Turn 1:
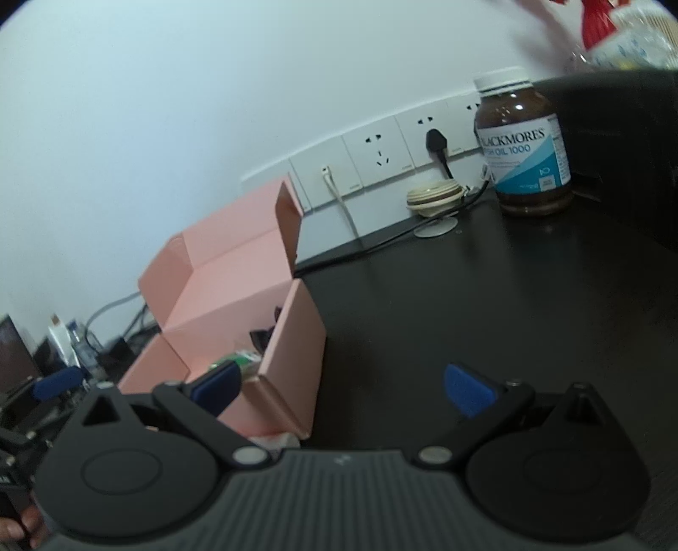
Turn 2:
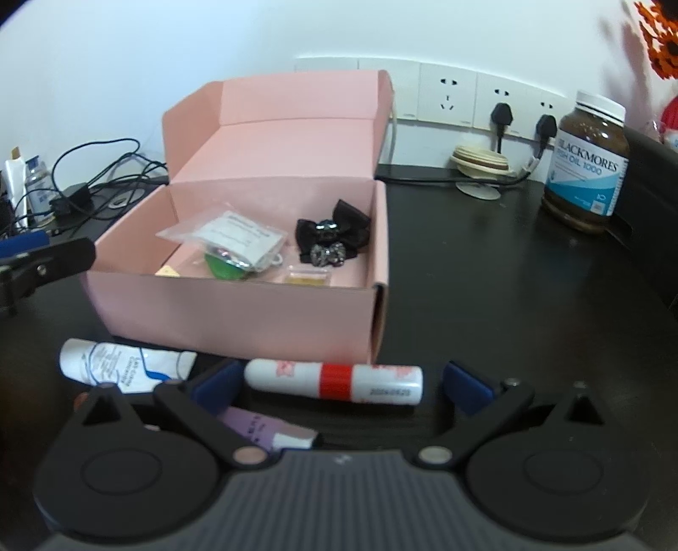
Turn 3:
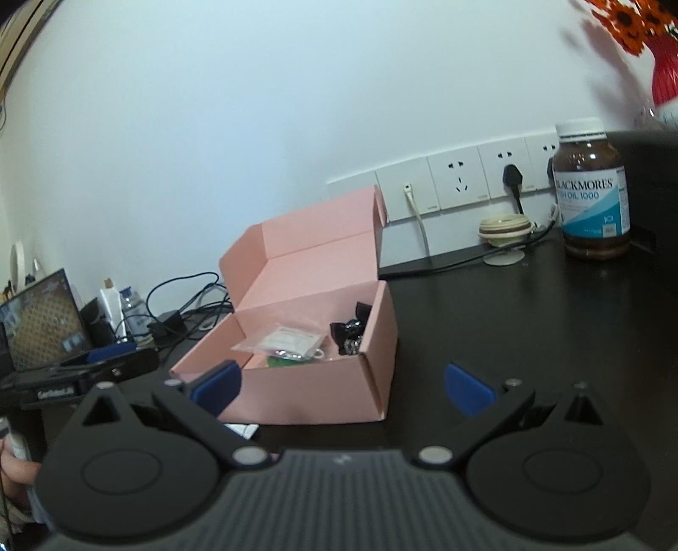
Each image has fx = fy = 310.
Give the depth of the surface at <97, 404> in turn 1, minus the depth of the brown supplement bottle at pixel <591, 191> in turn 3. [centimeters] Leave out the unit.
-18.4
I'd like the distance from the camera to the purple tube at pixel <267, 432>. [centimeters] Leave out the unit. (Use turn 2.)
10.0
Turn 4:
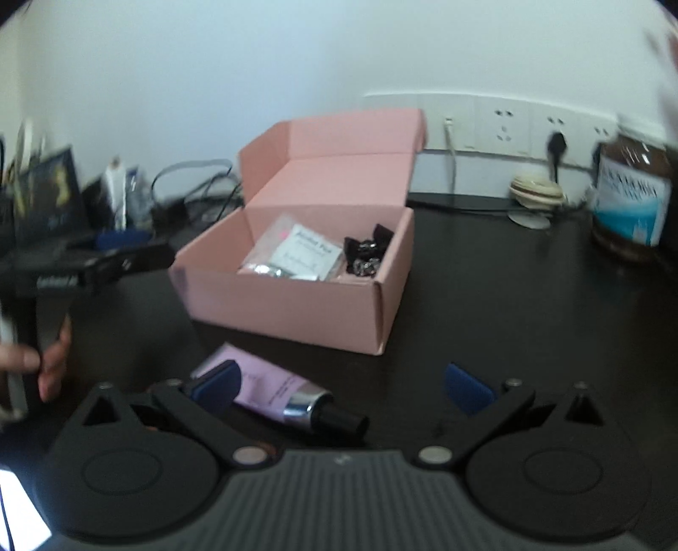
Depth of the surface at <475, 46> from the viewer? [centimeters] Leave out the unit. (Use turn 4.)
32.2
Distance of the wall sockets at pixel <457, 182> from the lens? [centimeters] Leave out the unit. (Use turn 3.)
44.9
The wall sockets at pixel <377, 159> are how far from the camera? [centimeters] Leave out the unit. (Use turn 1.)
43.9
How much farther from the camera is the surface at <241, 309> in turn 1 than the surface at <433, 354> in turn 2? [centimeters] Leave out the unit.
10.5
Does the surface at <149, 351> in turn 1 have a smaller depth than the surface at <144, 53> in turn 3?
yes
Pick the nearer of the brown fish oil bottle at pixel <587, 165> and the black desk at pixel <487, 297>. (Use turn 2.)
black desk
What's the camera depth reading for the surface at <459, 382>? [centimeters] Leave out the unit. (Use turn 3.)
11.0
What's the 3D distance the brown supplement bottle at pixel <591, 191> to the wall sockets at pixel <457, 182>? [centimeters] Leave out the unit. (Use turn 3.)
22.9
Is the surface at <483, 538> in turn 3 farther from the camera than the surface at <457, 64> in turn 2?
no
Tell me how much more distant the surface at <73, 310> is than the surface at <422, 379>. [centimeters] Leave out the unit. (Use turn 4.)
11.4
